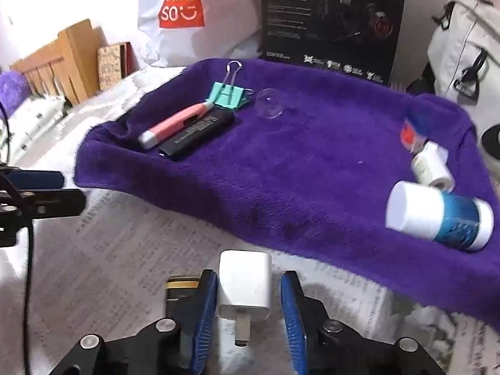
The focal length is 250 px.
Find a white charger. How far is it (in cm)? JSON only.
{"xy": [245, 271], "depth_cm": 10.8}
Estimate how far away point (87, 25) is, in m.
0.533
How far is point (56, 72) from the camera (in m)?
0.749
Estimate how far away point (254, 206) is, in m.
0.134
